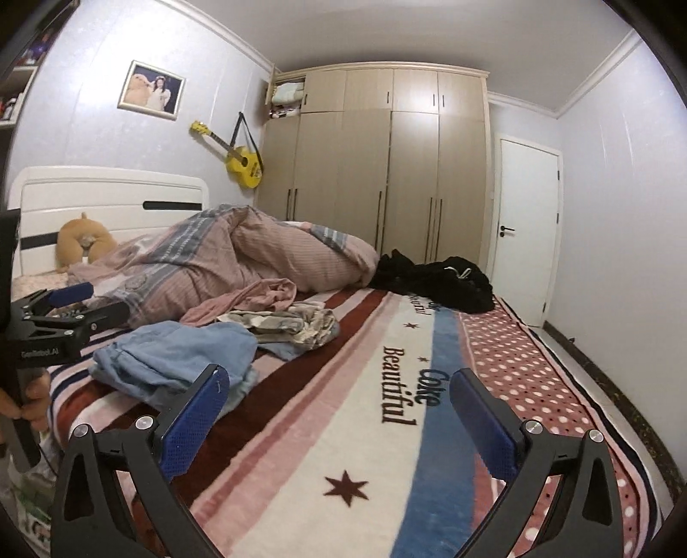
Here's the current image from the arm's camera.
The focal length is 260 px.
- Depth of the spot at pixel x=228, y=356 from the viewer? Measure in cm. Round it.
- ~38 cm
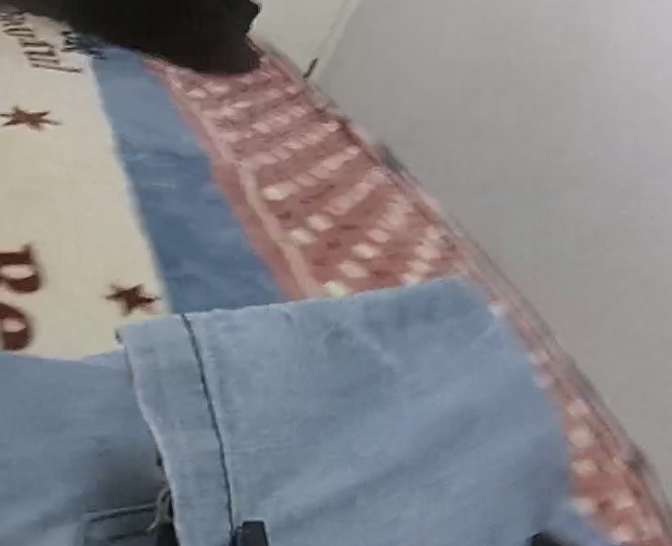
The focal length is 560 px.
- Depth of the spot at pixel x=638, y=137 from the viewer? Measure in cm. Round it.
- ~156 cm
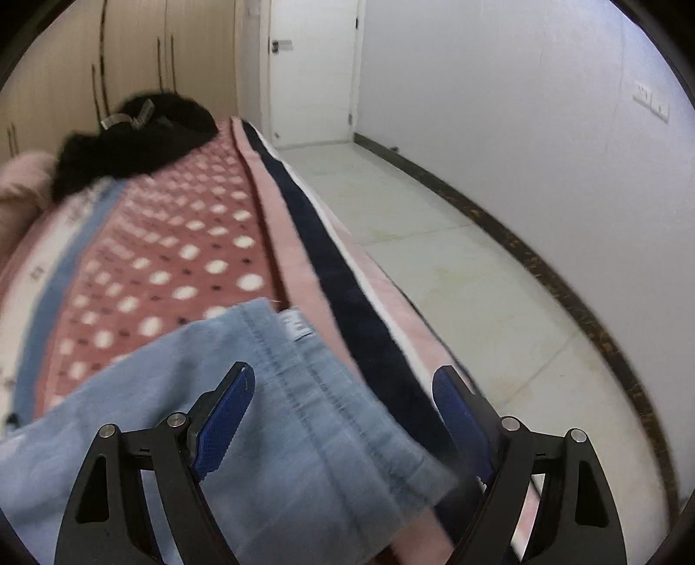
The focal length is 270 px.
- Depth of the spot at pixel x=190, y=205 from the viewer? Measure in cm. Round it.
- ~31 cm
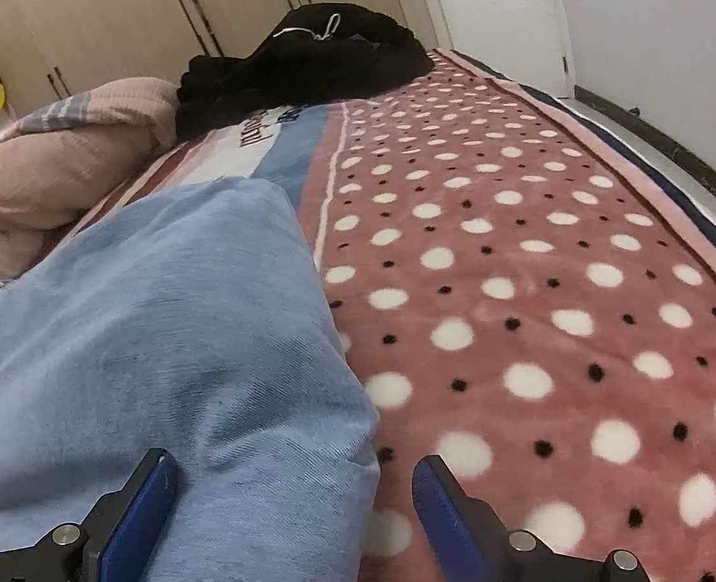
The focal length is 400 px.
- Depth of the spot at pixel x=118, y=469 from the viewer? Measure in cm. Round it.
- ~10 cm
